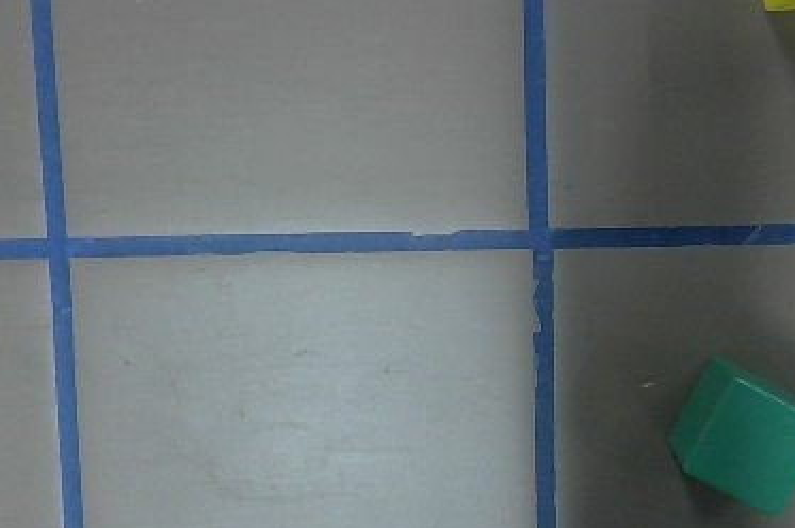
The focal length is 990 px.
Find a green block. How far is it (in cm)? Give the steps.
Pixel: (744, 437)
Edges: (721, 488), (773, 385)
Size in the image = sqrt((773 - 721)**2 + (488 - 385)**2) = 115 px
True size ~ 5.1 cm
Depth = focal length * true size / size in the image = 990 * 5.1 / 115 = 43.9 cm
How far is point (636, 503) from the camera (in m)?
0.489
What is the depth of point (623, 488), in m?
0.489
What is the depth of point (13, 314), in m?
0.487
